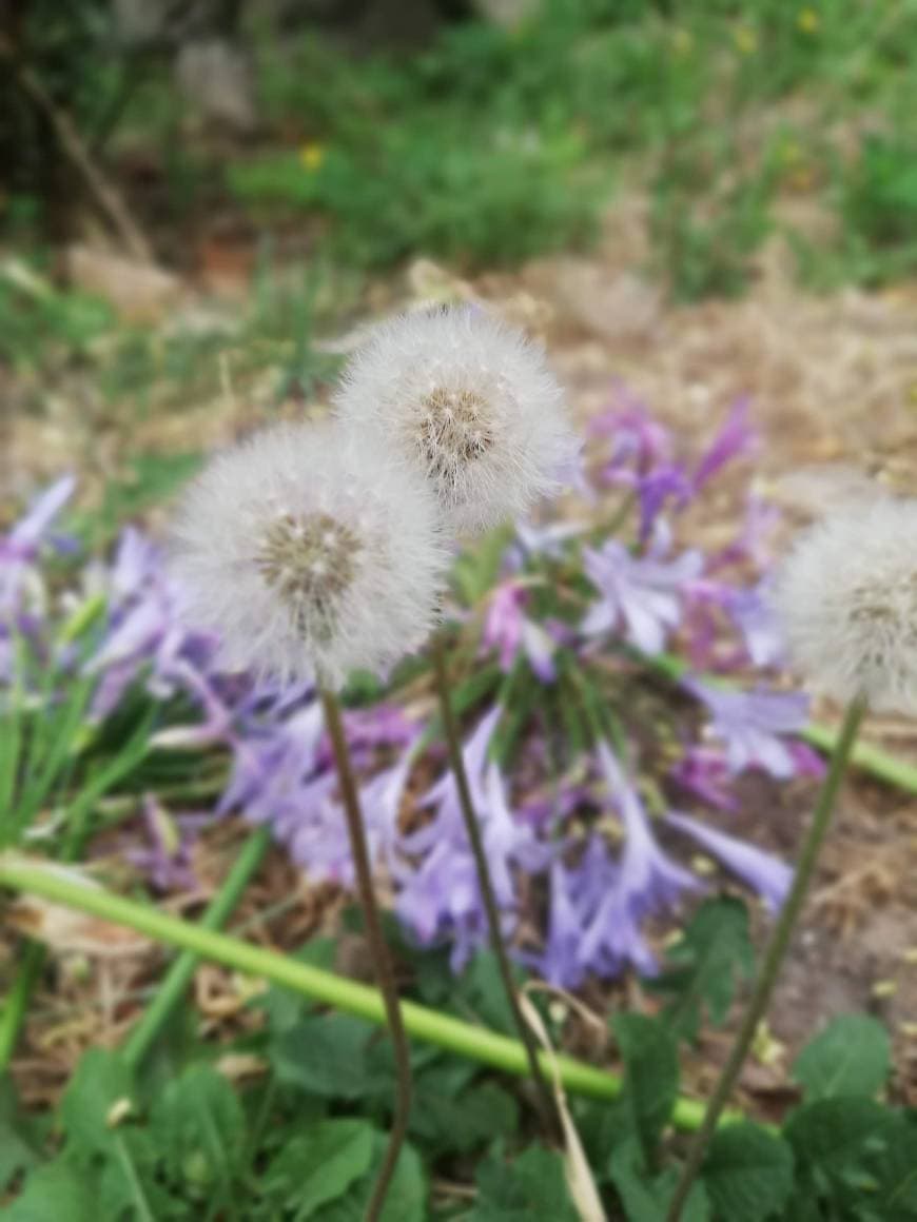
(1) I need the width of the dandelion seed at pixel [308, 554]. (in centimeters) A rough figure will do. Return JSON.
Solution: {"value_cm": 4}
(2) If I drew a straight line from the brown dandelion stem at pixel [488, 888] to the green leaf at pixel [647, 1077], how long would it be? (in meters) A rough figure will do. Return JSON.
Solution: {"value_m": 0.09}
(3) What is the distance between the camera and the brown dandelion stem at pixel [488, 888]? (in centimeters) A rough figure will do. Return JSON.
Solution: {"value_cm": 32}
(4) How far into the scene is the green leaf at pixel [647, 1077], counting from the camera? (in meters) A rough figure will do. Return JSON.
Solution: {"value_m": 0.37}
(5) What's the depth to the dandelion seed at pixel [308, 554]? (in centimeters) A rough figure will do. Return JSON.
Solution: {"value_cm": 27}
